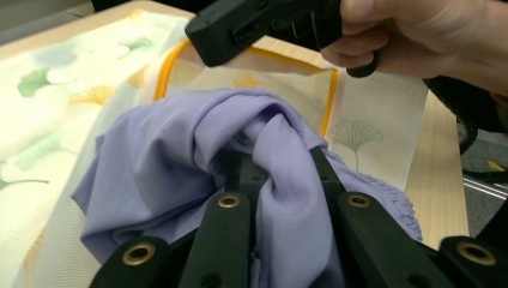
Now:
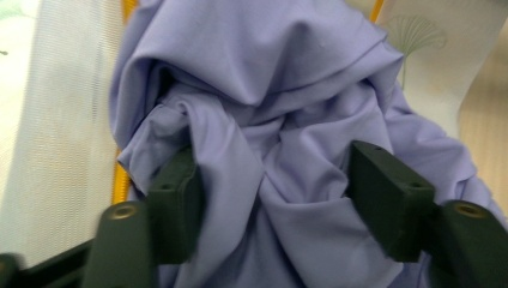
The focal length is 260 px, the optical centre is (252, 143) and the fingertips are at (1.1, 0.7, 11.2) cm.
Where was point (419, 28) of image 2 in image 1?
[361, 129]
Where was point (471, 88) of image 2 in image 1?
[411, 171]
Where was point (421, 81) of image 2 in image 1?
[372, 168]
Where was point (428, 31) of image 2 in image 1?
[368, 131]
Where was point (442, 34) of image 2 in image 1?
[379, 132]
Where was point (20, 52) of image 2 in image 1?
[58, 182]
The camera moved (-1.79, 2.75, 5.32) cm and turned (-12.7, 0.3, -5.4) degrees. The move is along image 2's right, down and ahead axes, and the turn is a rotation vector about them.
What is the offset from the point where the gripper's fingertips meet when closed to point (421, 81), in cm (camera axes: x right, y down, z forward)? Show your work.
Same point in image 1: (372, 168)
Lens distortion: small
Without the rotation = (372, 168) rotated by (12.7, -0.3, 5.4) degrees = (370, 121)
Parallax in x = 370 - 421 = -51 px
Pixels from centre = 370 - 252 = 118 px
Depth = (focal length * move right - pixels from centre * move ahead) / parallax = (260 * (-1.79) - 118 * 5.32) / (-51) = (-465.4 - 627.76) / (-51) = -1093.16 / (-51) = 21.4 cm
Right of the camera = (x - centre x) * depth / focal length = (421 - 252) * 21.4 / 260 = 13.9 cm
Down from the camera = (y - centre y) * depth / focal length = (81 - 143) * 21.4 / 260 = -5.1 cm
From the fingertips = (right, down, depth) - fingertips = (13.9, -5.1, 21.4) - (1.1, 0.7, 11.2) = (12.8, -5.8, 10.2) cm
Between the fingers? no
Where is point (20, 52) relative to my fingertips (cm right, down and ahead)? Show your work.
Same point in image 1: (58, 182)
Lens distortion: small
Without the rotation = (58, 182) rotated by (12.7, -0.3, 5.4) degrees = (56, 106)
Parallax in y = 106 - 52 = 54 px
Pixels from centre = 106 - 143 = -37 px
Depth = (focal length * move down - pixels from centre * move ahead) / parallax = (260 * 2.75 - (-37) * 5.32) / 54 = (715 - (-196.84)) / 54 = 911.84 / 54 = 16.9 cm
Right of the camera = (x - centre x) * depth / focal length = (20 - 252) * 16.9 / 260 = -15.1 cm
Down from the camera = (y - centre y) * depth / focal length = (52 - 143) * 16.9 / 260 = -5.9 cm
From the fingertips = (right, down, depth) - fingertips = (-15.1, -5.9, 16.9) - (1.1, 0.7, 11.2) = (-16.2, -6.6, 5.7) cm
Between the fingers? no
